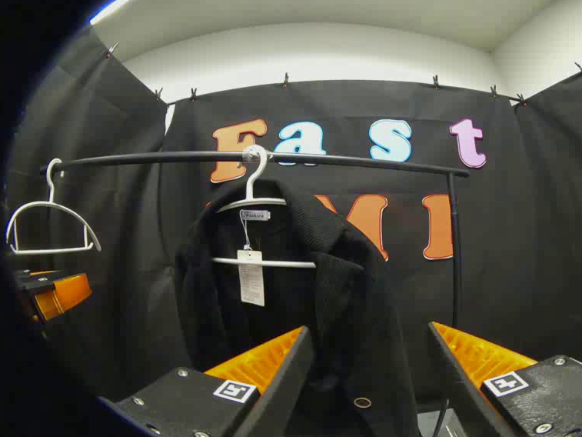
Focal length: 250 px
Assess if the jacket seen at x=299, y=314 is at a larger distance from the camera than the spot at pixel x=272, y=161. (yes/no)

no

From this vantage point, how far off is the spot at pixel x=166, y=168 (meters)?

1.26

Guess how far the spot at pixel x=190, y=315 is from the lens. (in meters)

0.39

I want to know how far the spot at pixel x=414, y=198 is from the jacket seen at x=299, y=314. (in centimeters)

89

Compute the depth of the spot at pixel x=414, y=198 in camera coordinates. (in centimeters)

99

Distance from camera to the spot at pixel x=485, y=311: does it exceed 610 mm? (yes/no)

yes

